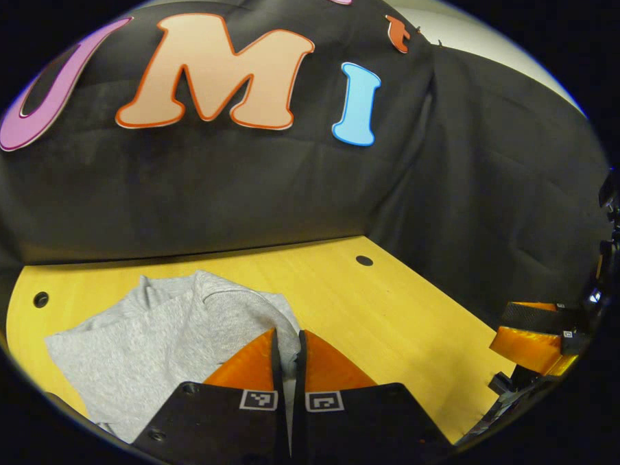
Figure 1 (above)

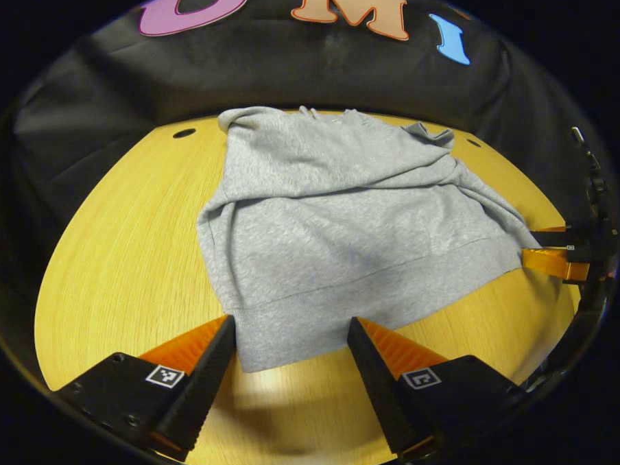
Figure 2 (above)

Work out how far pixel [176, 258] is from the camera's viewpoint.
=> ~17.2 cm
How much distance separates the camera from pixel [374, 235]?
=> ~19.8 cm
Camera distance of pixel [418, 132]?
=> ~31.2 cm
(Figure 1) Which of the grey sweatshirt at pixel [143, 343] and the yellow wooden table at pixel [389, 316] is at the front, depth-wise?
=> the grey sweatshirt
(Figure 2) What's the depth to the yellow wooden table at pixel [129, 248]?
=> ~17.2 cm
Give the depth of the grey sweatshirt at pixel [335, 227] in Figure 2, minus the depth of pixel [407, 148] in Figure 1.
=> -39.6 cm
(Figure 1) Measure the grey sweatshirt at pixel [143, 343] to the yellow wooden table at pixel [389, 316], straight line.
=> ~43.2 cm
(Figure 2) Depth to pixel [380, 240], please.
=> ~19.4 cm
